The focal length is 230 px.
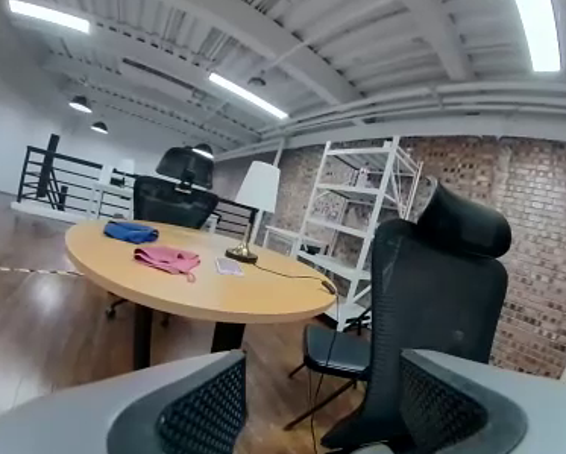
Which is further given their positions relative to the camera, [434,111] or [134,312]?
[434,111]

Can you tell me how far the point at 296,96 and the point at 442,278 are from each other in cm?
375.0

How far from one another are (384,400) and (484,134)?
8.267 feet

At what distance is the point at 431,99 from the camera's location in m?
1.859

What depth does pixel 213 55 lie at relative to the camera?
2961 millimetres

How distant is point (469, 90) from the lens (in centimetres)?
143.9

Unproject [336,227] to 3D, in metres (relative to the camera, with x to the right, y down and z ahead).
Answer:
(0.530, -0.004, 2.251)

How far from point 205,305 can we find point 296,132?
4436mm

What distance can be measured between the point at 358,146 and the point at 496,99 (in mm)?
1901

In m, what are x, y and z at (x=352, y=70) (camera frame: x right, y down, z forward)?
(0.793, -1.959, 2.470)

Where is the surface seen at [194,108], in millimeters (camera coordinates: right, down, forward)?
(-1909, -2499, 4586)

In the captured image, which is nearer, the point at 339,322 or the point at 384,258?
the point at 384,258

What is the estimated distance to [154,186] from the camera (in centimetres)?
119.5

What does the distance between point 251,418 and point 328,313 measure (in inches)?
52.86

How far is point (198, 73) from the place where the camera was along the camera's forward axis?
3.306 meters

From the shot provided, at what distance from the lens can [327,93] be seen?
2.611 metres

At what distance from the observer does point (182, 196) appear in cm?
128.6

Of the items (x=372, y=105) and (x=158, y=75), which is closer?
(x=372, y=105)

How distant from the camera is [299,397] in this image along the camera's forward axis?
3.482 feet

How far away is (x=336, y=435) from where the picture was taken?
0.397 m

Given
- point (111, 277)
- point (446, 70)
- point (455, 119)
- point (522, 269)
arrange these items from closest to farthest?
point (111, 277) < point (522, 269) < point (446, 70) < point (455, 119)

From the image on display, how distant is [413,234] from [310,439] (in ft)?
3.288

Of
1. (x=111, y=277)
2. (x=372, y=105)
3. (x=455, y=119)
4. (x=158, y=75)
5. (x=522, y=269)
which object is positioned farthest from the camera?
(x=158, y=75)
